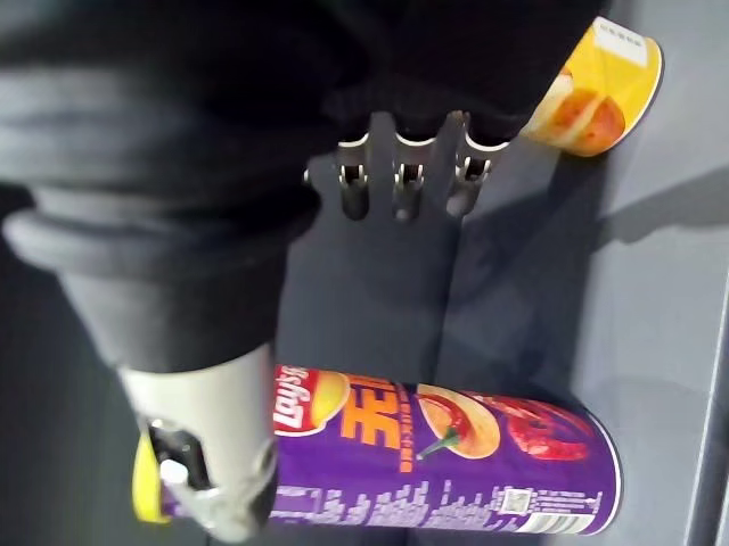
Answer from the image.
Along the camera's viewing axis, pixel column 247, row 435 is 3 in out.
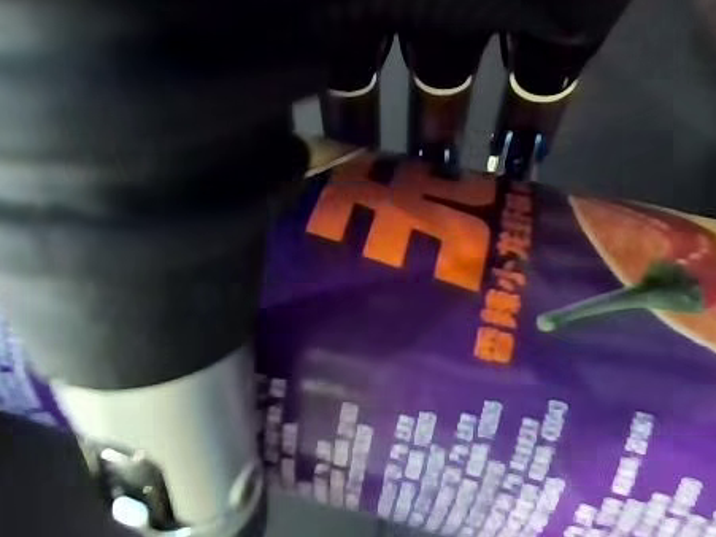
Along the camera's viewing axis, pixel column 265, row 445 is 4 in out.
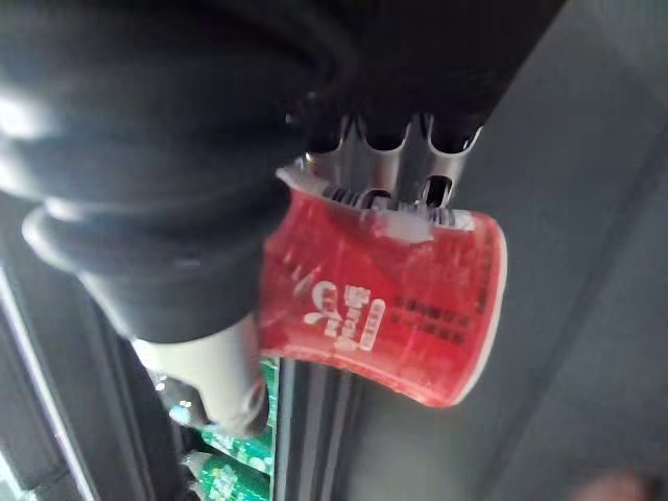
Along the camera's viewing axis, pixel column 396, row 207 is 4 in out.
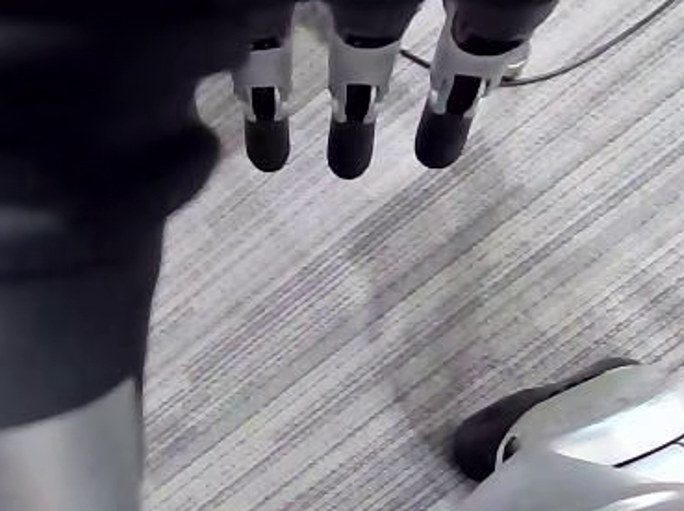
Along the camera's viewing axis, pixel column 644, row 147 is 24 in out.
